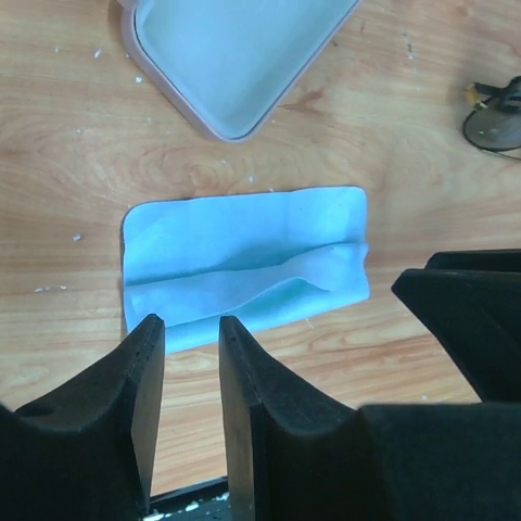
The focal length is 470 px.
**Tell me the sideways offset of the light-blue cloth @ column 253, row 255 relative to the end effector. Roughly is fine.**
Right: 3 cm

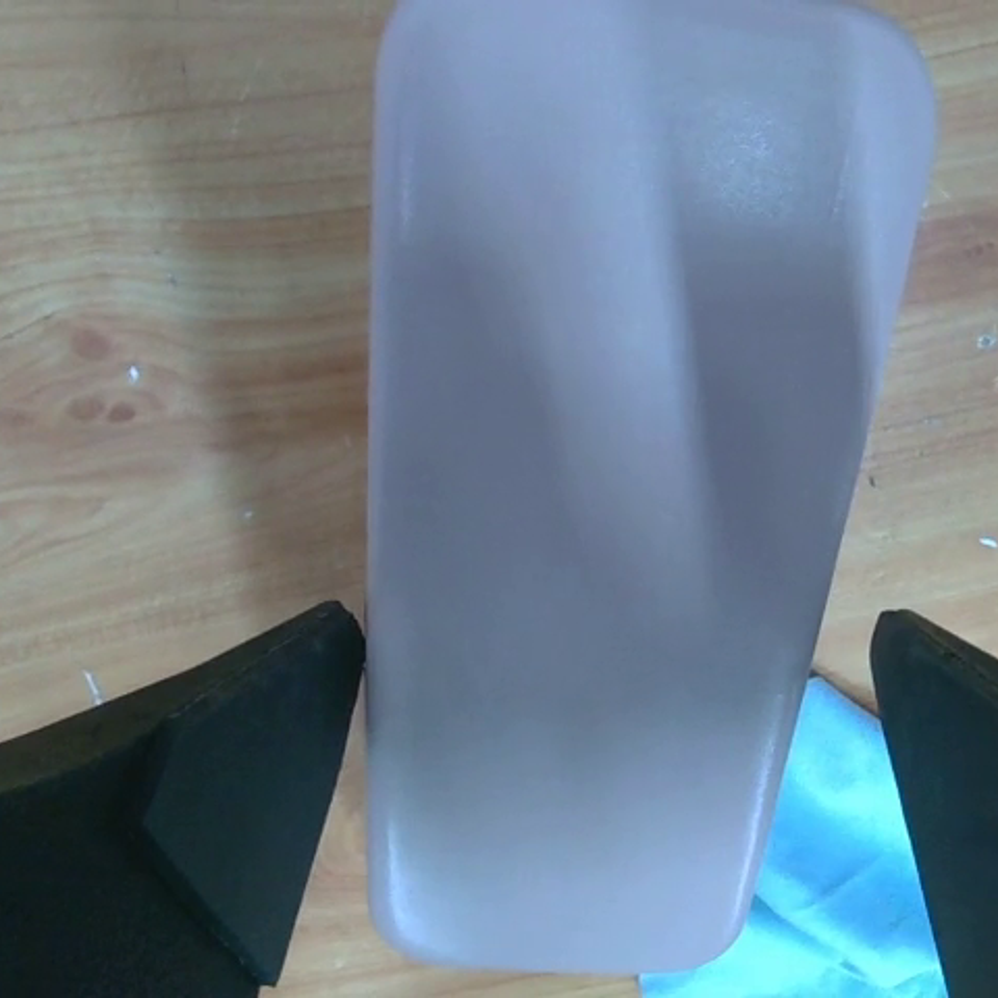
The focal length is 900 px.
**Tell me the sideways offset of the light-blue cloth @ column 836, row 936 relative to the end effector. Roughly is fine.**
Right: 5 cm

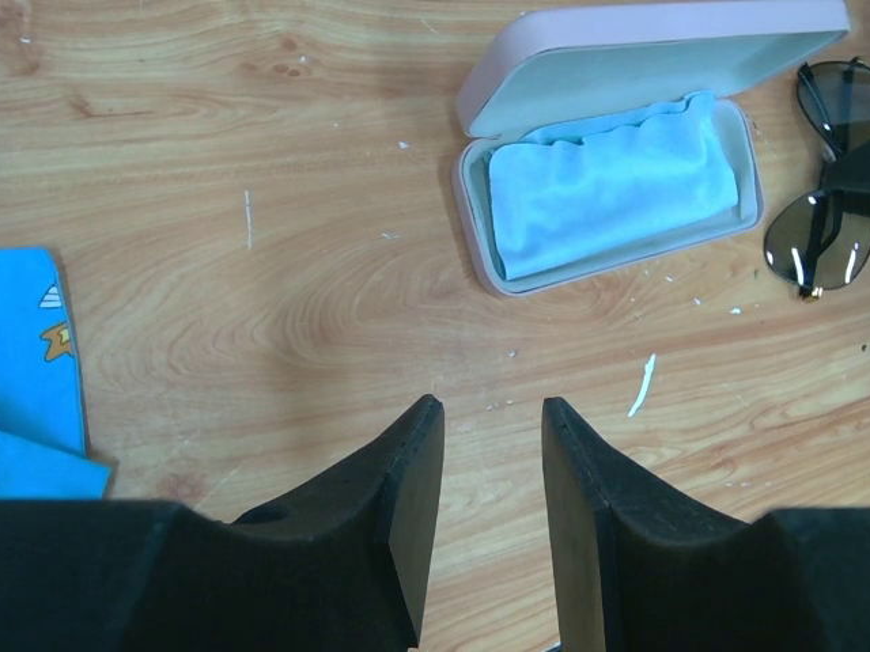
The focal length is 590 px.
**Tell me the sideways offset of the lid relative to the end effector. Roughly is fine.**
Right: 7 cm

